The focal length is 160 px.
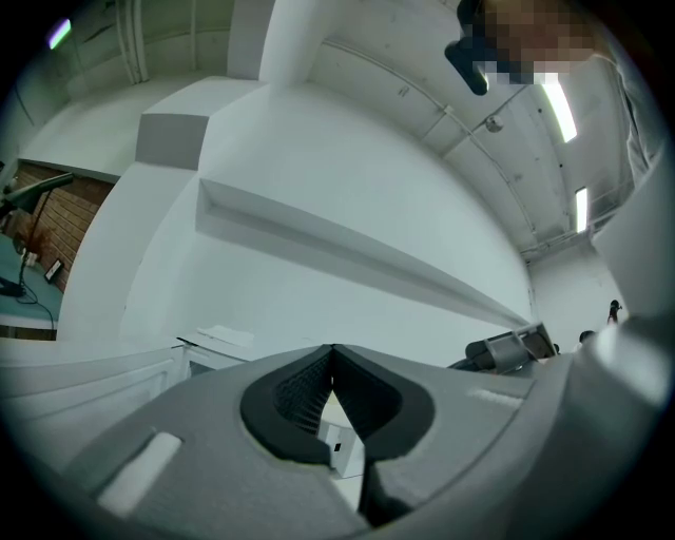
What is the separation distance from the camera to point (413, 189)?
92.0 cm

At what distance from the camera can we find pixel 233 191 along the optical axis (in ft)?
1.693

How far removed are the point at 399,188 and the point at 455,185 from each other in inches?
42.05

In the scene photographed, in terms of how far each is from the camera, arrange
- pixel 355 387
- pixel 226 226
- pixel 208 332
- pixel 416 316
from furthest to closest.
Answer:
pixel 416 316, pixel 226 226, pixel 208 332, pixel 355 387

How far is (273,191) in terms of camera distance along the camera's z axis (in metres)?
0.551

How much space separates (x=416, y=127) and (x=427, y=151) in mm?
309

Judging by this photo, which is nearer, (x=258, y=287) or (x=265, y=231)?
(x=258, y=287)

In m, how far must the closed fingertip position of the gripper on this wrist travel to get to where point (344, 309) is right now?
0.600

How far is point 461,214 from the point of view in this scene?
113.6 centimetres

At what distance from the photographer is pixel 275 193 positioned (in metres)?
0.552

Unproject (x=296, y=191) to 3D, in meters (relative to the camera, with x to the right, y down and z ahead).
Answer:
(-0.152, -0.300, 0.588)

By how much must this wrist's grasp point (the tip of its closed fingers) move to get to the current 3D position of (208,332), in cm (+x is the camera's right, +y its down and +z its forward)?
(-28.7, 9.1, 17.1)

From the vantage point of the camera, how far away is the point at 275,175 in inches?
22.63

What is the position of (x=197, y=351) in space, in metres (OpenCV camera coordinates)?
(-0.230, 0.142, 0.198)

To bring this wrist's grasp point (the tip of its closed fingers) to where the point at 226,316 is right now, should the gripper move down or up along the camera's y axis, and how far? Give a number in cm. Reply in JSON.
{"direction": "down", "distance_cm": 13.3}

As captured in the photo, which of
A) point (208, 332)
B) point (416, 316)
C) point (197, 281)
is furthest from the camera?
point (416, 316)

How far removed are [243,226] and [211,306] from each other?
0.357 metres

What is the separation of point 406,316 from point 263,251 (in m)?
0.792

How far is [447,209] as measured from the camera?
1.038 meters

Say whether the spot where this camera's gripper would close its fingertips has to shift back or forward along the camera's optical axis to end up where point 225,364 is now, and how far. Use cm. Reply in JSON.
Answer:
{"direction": "forward", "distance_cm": 10.1}

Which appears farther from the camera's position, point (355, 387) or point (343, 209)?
point (343, 209)

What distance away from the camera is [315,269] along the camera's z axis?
70.0 cm

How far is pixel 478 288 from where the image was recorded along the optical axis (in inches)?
36.18

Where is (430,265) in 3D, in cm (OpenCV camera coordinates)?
(49.9, -0.9, 75.9)

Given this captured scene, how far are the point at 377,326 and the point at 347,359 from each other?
70.9cm

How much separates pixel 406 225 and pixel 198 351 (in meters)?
0.896

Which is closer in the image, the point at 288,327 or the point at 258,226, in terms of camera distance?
the point at 288,327
